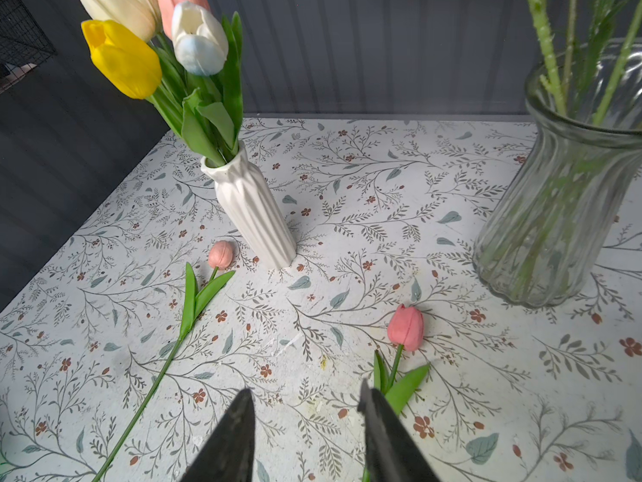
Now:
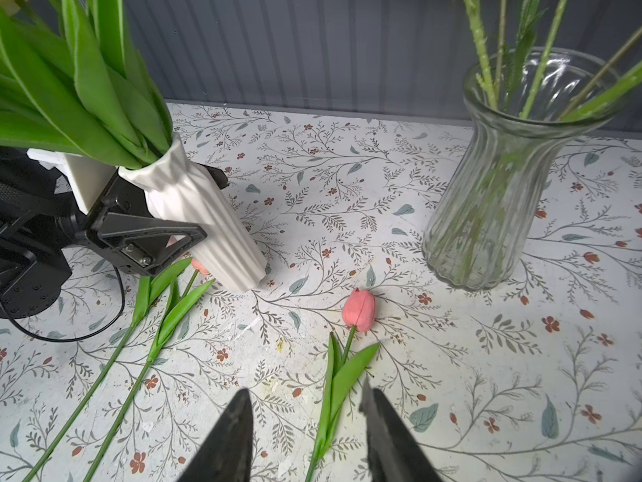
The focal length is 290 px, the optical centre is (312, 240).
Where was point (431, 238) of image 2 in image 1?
[484, 249]
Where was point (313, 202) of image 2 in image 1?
[351, 212]
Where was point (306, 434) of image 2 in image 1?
[354, 458]
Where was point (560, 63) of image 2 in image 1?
out of view
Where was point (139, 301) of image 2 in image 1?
[186, 315]
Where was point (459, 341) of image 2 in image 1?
[520, 364]
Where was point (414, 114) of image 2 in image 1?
[456, 112]
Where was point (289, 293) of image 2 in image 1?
[330, 308]
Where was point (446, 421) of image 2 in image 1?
[509, 454]
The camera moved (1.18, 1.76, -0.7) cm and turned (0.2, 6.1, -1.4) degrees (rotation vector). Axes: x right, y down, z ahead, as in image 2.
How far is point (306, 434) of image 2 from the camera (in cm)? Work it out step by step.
In image 1: (354, 458)
Lens distortion: small, but non-square pixels can throw off triangulation
Estimated depth ≈ 29.1 cm
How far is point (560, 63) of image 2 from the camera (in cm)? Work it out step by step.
In image 1: out of view, so can't triangulate
Estimated depth ≈ 21.5 cm
